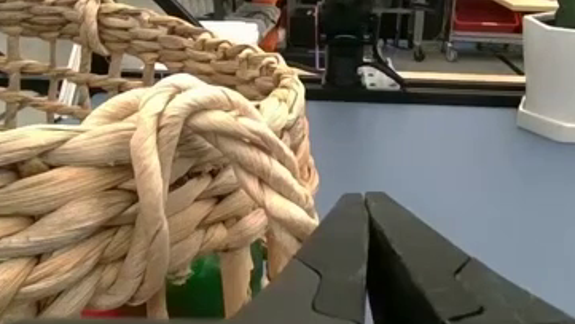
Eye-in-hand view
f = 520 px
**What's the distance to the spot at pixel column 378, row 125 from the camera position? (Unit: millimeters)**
659 mm

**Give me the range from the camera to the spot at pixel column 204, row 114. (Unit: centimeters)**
10.8 cm

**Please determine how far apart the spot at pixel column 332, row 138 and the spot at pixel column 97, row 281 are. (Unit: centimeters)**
51.5 cm

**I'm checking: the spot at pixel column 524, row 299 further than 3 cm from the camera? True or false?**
true

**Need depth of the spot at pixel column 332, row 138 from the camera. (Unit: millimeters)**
618 mm

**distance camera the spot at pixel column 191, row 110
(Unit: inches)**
4.2 in

